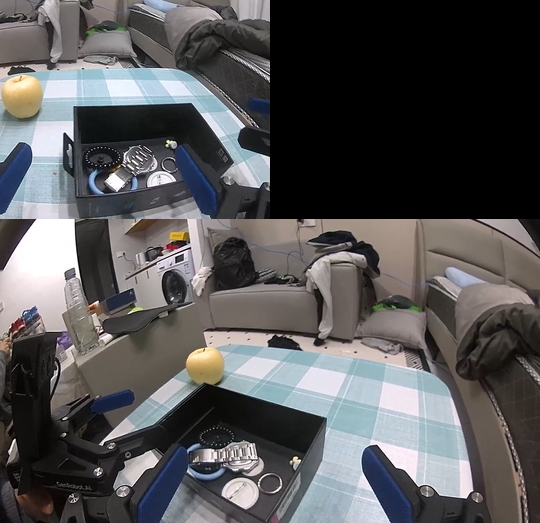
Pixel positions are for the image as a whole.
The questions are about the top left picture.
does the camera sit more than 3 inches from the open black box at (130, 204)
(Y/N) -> Y
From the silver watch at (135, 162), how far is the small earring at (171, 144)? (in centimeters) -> Just about 7.8 centimeters.
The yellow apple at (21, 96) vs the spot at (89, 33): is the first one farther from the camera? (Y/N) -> N
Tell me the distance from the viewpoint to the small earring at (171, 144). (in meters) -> Its depth is about 0.264 meters.
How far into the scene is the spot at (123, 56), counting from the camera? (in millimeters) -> 1369 millimeters, roughly.
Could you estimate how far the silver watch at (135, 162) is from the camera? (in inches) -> Roughly 8.3 inches.
